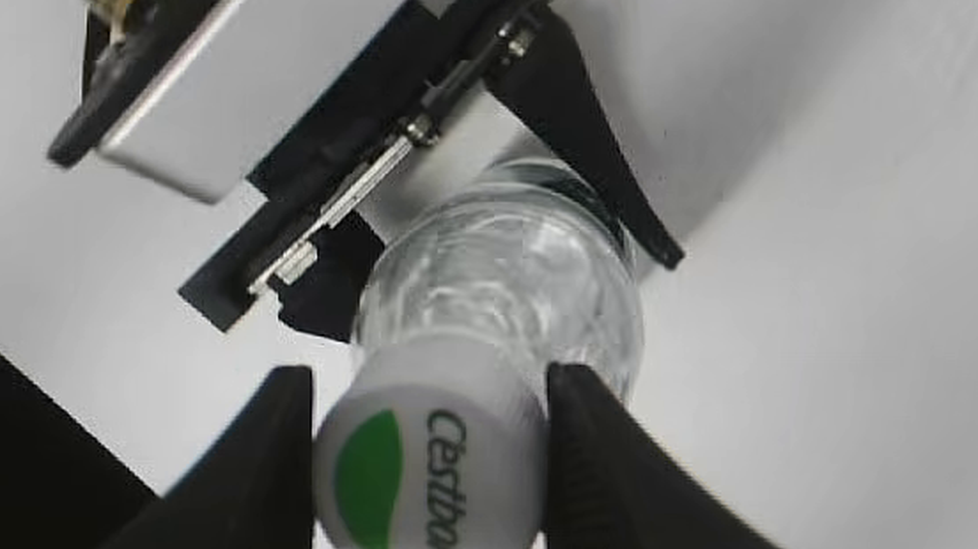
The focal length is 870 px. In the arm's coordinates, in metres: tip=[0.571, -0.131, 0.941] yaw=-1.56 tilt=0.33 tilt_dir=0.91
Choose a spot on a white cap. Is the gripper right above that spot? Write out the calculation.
White cap: pixel (429, 498)
Where the gripper would land: (433, 436)
Error right in the image: about 0.003 m
Error up in the image: about 0.000 m
Image right, in the arm's axes = (cos(yaw), sin(yaw)) = (cos(-1.56), sin(-1.56)) = (0.011, -1.000)
Image up, in the arm's axes = (-sin(yaw), cos(yaw)) = (1.000, 0.011)
Move = error right * image right + error up * image up = 0.003 * (0.011, -1.000) + 0.000 * (1.000, 0.011) = (0.000, -0.003) m
New position = tip + move = (0.571, -0.131) + (0.000, -0.003) = (0.571, -0.134) m
Distance to move = sqrt(0.000^2 + (-0.003)^2) = 0.003 m
Lined up (within 0.02 m)? 0.003 < 0.02, so yes
